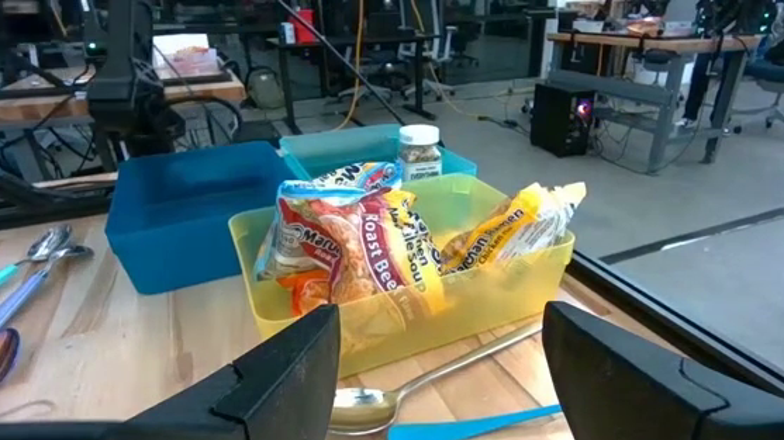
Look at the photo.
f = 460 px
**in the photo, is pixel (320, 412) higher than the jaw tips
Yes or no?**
No.

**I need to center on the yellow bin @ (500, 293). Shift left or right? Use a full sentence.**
With the gripper as reference, the yellow bin @ (500, 293) sits to the right.

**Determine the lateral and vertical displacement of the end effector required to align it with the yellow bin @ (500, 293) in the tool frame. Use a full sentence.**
In the gripper's frame, pointing the fingers straight at the yellow bin @ (500, 293) calls for a shift of 5.8 cm right and 9.6 cm down.

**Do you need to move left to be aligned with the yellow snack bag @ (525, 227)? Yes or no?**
No.

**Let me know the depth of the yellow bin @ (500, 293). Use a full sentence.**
From where the picture was taken, the yellow bin @ (500, 293) is about 34.5 cm away.

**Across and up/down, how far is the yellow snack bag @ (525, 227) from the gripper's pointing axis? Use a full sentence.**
The in-plane displacement from the gripper axis to the yellow snack bag @ (525, 227) amounts to 7.3 cm right and 4.4 cm down.

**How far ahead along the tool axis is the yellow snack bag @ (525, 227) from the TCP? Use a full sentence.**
Along the tool axis, the yellow snack bag @ (525, 227) sits beyond the tool tip by 21.9 cm.

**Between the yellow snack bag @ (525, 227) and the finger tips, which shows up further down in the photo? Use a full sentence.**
The finger tips are further down in the photo.

